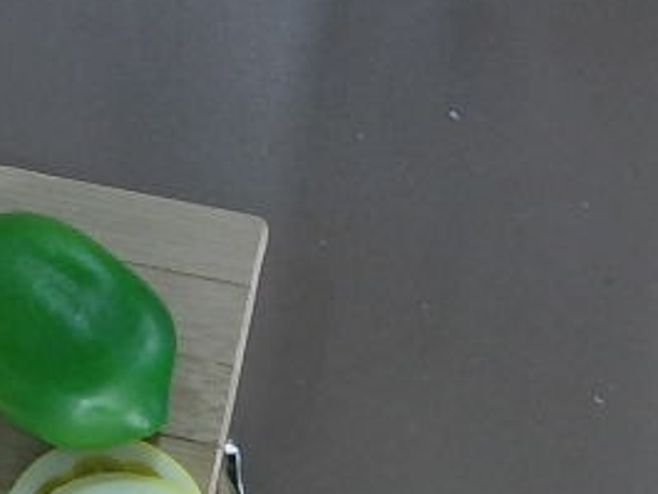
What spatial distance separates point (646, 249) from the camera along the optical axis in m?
0.344

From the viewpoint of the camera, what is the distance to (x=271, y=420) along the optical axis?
12.74 inches

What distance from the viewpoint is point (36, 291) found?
0.267 meters

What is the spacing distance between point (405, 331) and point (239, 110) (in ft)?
0.267

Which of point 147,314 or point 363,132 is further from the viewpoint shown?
point 363,132

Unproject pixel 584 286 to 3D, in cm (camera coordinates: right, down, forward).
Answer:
(7.3, 1.2, 34.0)

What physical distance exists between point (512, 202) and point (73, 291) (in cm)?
13.8

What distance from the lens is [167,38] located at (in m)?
0.347

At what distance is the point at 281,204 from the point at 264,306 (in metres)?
0.031

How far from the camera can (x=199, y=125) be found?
34.2cm

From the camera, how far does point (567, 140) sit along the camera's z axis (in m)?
0.350

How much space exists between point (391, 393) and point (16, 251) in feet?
0.382

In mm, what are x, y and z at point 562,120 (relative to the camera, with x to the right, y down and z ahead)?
(67, -36, 351)

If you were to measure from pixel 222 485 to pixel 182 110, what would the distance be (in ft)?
0.365

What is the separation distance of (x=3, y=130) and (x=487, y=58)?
0.473 feet

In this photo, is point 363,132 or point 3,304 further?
point 363,132

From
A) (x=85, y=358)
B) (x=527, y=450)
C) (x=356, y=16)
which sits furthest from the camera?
(x=356, y=16)

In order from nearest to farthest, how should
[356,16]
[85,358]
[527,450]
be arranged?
[85,358] < [527,450] < [356,16]

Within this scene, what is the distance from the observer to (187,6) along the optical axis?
0.350 m

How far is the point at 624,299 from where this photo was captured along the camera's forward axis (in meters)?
0.340

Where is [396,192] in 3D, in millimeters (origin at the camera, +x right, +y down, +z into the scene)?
(19, -16, 342)

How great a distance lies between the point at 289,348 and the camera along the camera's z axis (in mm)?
329
